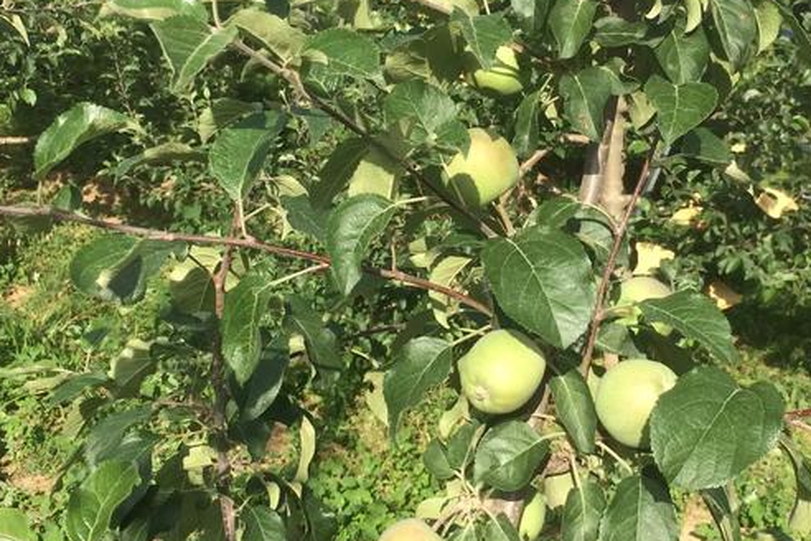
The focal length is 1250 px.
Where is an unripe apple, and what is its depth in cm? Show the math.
Pixel: (501, 371)
Edge pixels: (470, 404), (529, 342)
Size in the image = √((529 - 470)² + (404 - 342)²) = 86 px
Actual size ≈ 6.1 cm
Depth = focal length × actual size / size in the image = 1250 × 6.1 / 86 = 88.7 cm
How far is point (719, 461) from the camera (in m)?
0.75
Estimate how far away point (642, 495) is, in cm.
84.1
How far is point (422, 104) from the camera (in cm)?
85.4
